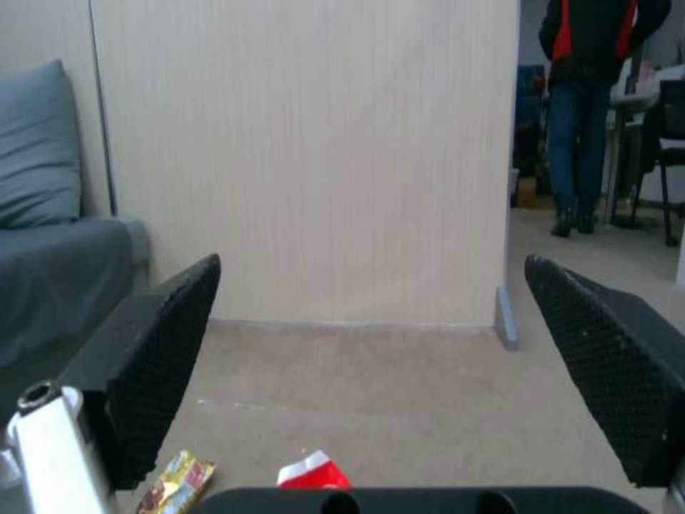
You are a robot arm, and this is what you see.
Depth-wise, the point at [581, 85] exceeds the point at [506, 427] by 1571 millimetres.
Comparing the point at [514, 388] and the point at [439, 153], the smaller distance from the camera belongs to the point at [514, 388].
Of the point at [315, 365] and the point at [135, 265], nearest the camera position is the point at [315, 365].
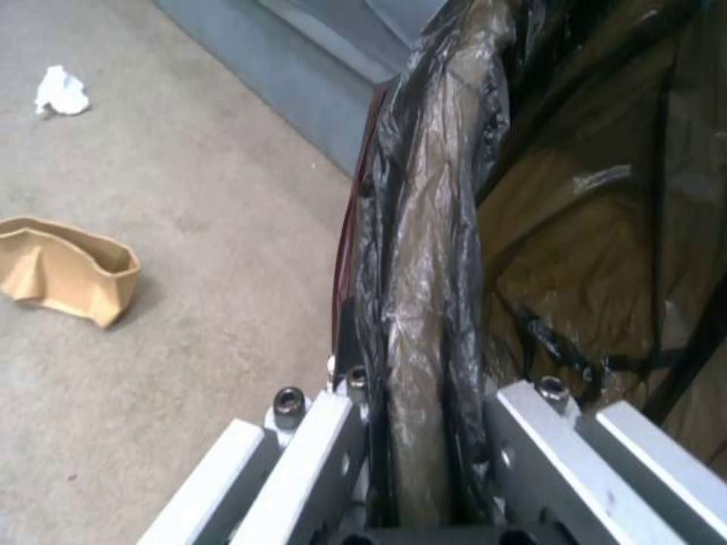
Depth-wise, the point at [259, 103] exceeds the point at [39, 513] by 483 millimetres.
Comparing the point at [365, 91] and the point at [258, 362], the smaller distance from the camera belongs to the point at [258, 362].
Of the point at [143, 68] and the point at [280, 37], nearest the camera position is the point at [280, 37].
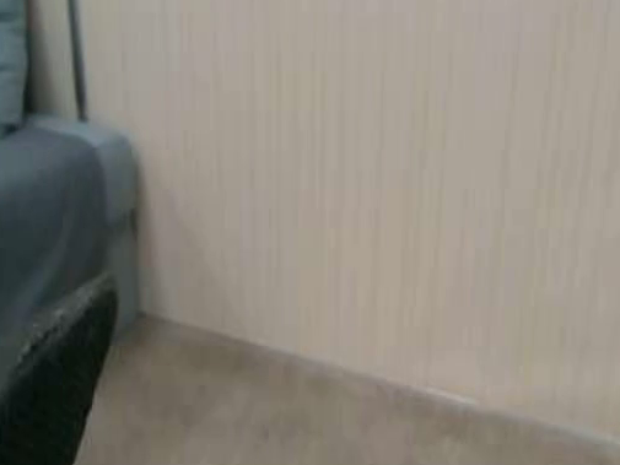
Depth-wise, the point at [150, 95] exceeds the point at [359, 448] by 190 millimetres.
Comparing the point at [372, 422] and the point at [139, 286], the smaller distance from the camera belongs to the point at [372, 422].
